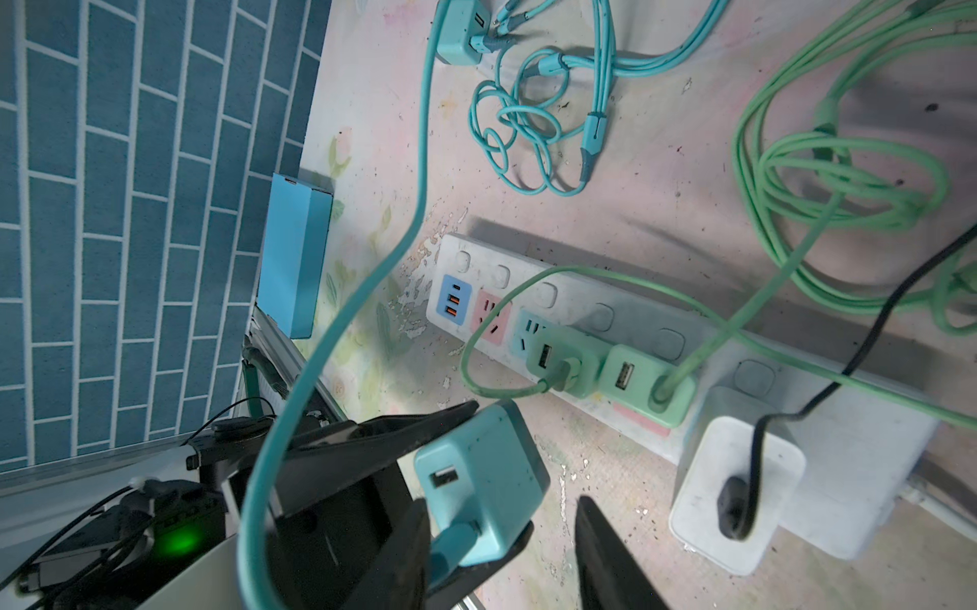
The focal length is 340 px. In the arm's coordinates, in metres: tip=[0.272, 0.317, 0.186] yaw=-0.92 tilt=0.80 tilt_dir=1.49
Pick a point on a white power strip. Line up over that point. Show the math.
White power strip: pixel (597, 316)
Where the gripper would land: (636, 414)
Gap right in the image: about -0.022 m
Gap up in the image: about 0.056 m
Image right, in the arm's axes = (cos(yaw), sin(yaw)) = (cos(-0.92), sin(-0.92)) = (0.606, -0.796)
Image up, in the arm's axes = (-sin(yaw), cos(yaw)) = (0.796, 0.606)
Move = gap right * image right + gap up * image up = -0.022 * (0.606, -0.796) + 0.056 * (0.796, 0.606) = (0.031, 0.051) m
Target = tip + move = (0.272, 0.317) + (0.031, 0.051) = (0.303, 0.368) m
Distance to move = sqrt(0.031^2 + 0.051^2) = 0.060 m
Already lined up (within 0.02 m)? 0.060 >= 0.02, so no
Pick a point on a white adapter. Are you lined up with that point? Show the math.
White adapter: pixel (766, 458)
Where the gripper would land: (636, 414)
Gap right in the image: about 0.061 m
Gap up in the image: about 0.003 m
Image right, in the arm's axes = (cos(yaw), sin(yaw)) = (cos(-0.92), sin(-0.92)) = (0.606, -0.796)
Image up, in the arm's axes = (-sin(yaw), cos(yaw)) = (0.796, 0.606)
Move = gap right * image right + gap up * image up = 0.061 * (0.606, -0.796) + 0.003 * (0.796, 0.606) = (0.039, -0.047) m
Target = tip + move = (0.272, 0.317) + (0.039, -0.047) = (0.311, 0.270) m
Distance to move = sqrt(0.039^2 + (-0.047)^2) = 0.061 m
Lined up (within 0.02 m)? 0.061 >= 0.02, so no
